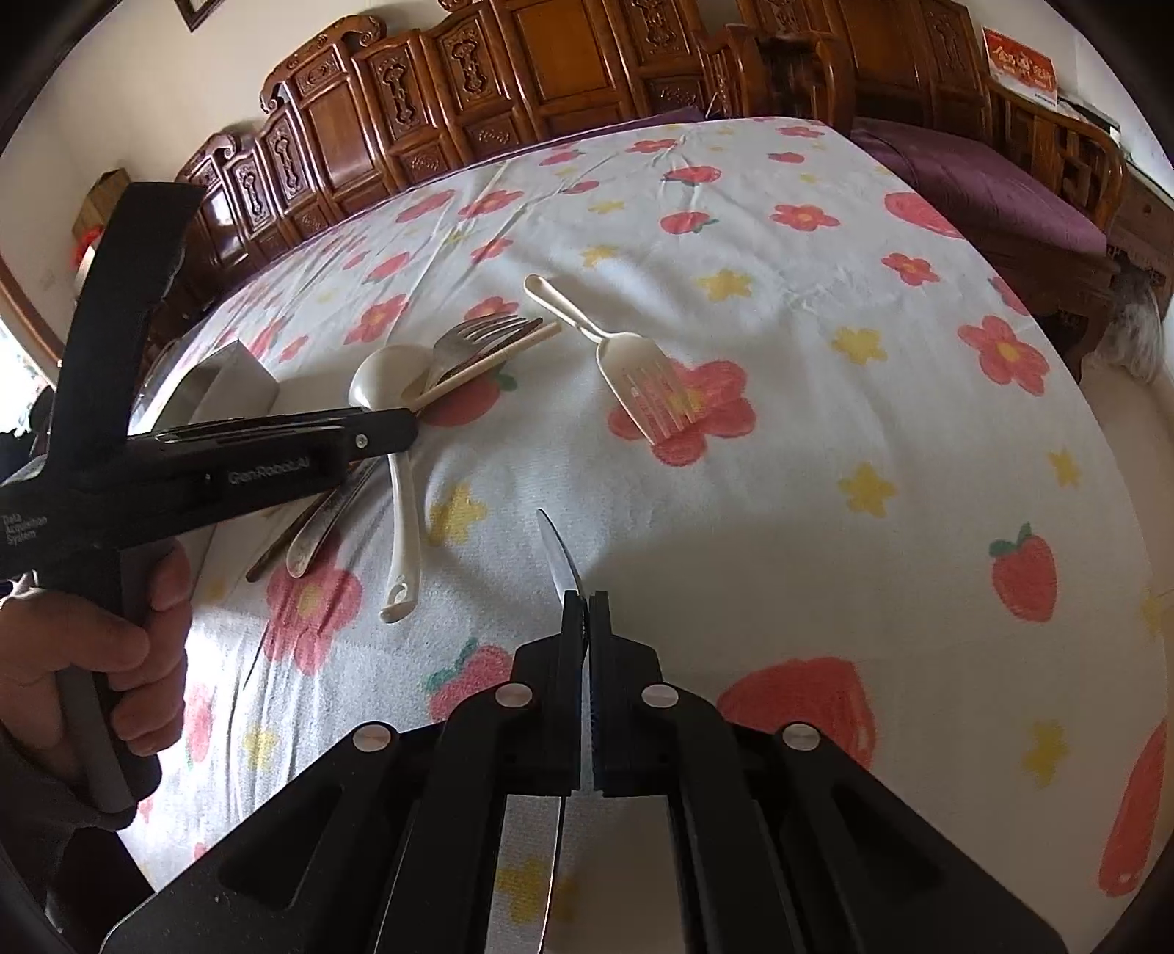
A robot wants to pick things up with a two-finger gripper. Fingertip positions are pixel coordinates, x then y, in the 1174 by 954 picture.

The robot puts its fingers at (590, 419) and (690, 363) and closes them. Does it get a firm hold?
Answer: Yes

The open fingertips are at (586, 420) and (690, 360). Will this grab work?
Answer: Yes

